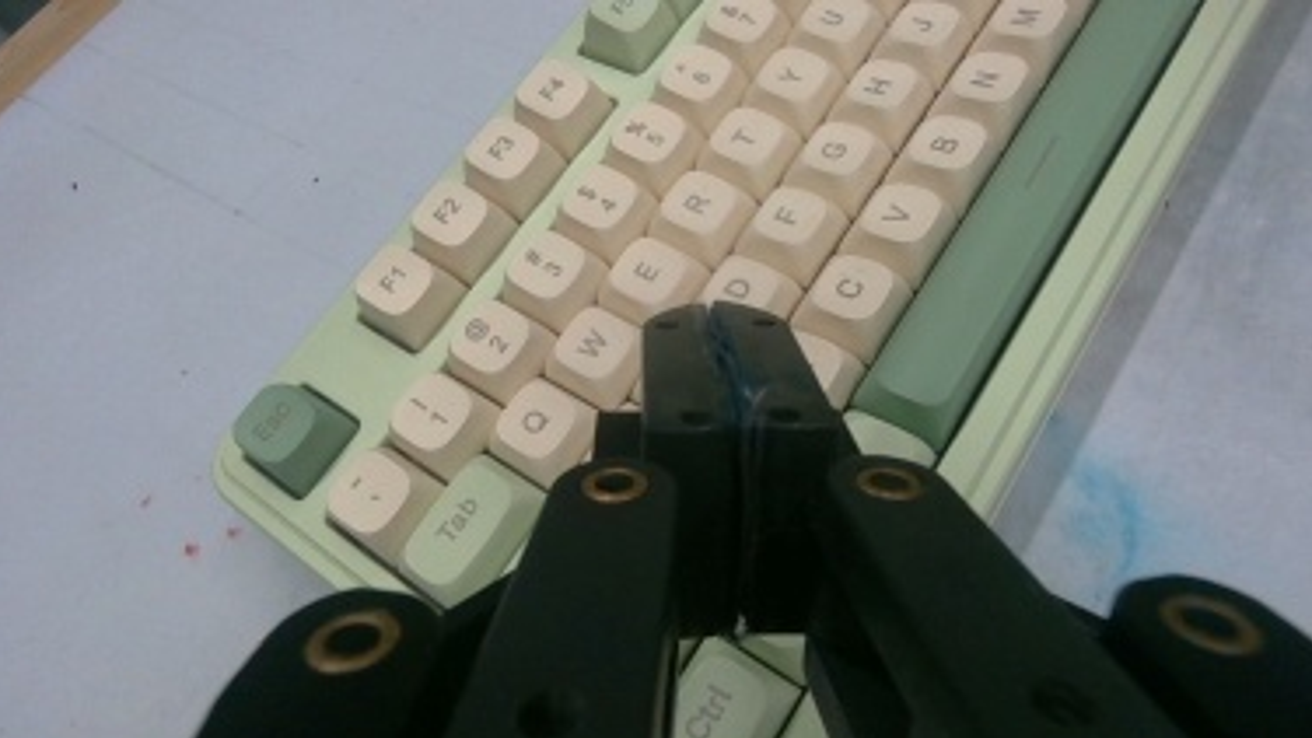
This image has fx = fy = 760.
Interpolating halfway from the green key at x=288, y=431 toward the green space bar, is the new point to the left or right of where you started? Answer: Right.
If the green space bar gets towed away from the middle of the image, which side goes last, right or left? Answer: Left.
Would the test x < width / 2 evaluate to true for the green key at x=288, y=431? Answer: Yes.
